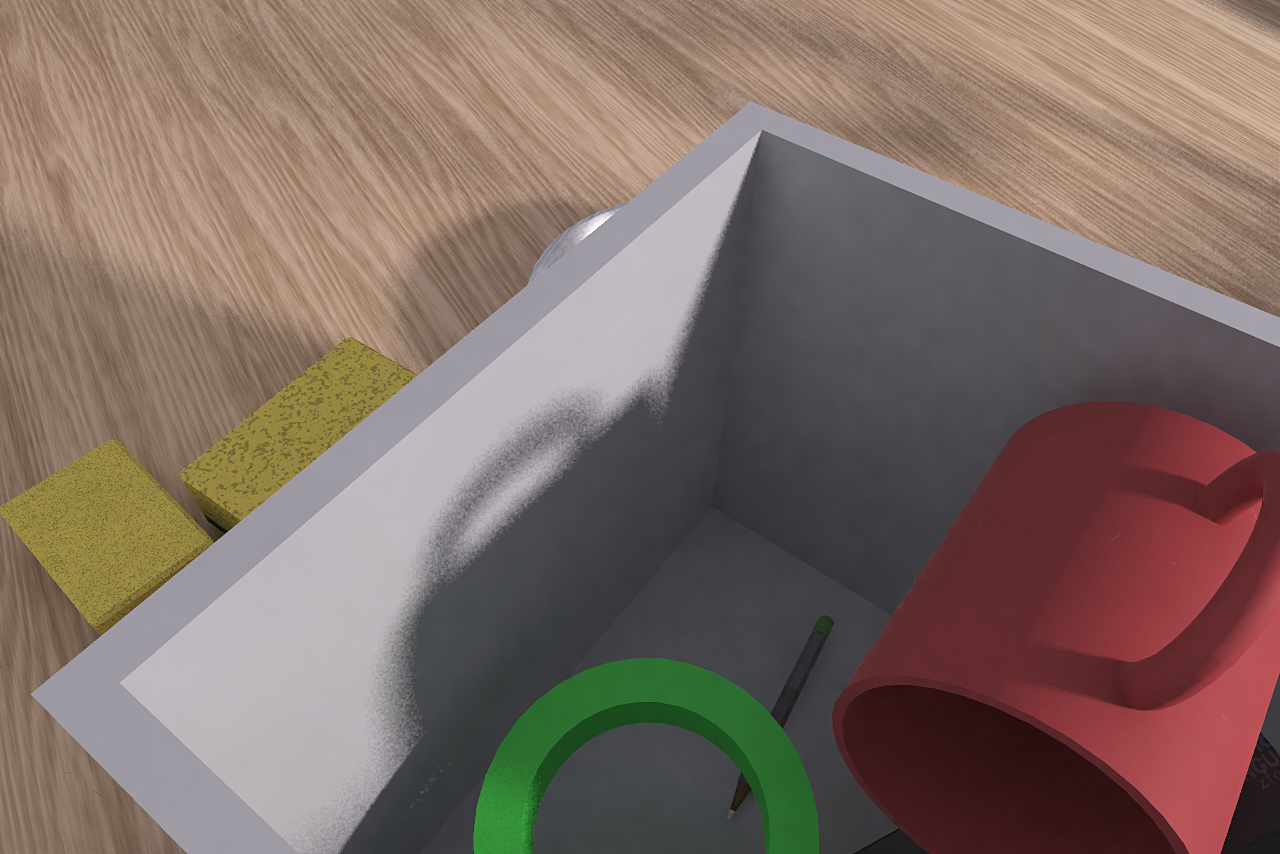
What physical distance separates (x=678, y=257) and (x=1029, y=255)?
105 mm

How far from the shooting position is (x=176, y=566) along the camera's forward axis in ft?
1.354

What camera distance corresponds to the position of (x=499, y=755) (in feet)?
0.987

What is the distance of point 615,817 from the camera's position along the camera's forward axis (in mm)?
378

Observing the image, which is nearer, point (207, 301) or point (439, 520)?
point (439, 520)

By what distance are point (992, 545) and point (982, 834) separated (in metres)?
0.084

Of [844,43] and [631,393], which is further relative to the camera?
[844,43]

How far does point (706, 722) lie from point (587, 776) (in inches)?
4.06

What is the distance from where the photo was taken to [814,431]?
0.386 m

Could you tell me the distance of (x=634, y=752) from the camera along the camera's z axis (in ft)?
1.295

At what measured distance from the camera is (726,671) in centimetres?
41.8

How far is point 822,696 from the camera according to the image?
1.350ft

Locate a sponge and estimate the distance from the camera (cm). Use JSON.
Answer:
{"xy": [106, 532], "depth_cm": 42.2}

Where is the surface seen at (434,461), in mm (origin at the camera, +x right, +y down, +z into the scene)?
(-52, 9, 239)

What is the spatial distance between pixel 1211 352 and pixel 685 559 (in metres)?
0.252

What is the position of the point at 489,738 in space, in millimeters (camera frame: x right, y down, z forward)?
(-59, 123, 371)

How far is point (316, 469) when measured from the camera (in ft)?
0.711

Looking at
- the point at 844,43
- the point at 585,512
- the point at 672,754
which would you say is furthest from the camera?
the point at 844,43
